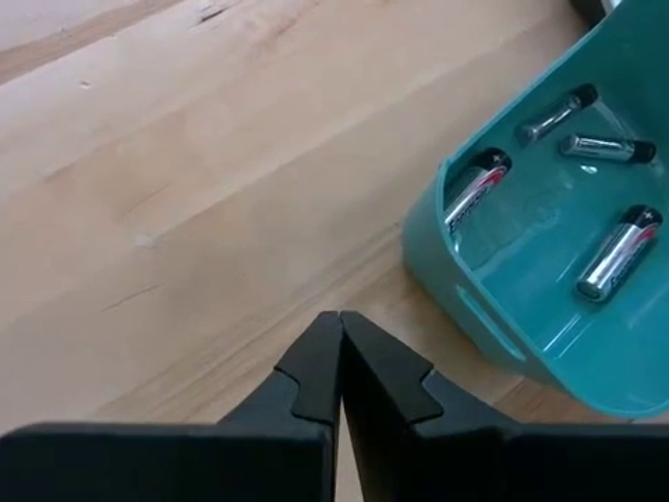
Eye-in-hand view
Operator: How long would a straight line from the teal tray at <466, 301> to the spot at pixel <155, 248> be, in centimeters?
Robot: It's about 12.2 centimeters.
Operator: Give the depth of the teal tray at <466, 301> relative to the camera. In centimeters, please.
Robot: I'd say 15.8 centimeters.
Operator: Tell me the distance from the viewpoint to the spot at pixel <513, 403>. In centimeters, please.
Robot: The depth is 20.3 centimeters.
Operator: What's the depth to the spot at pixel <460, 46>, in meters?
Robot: That's 0.229 meters.
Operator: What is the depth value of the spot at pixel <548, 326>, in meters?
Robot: It's about 0.208 meters away.
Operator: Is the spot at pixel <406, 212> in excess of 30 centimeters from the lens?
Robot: No.
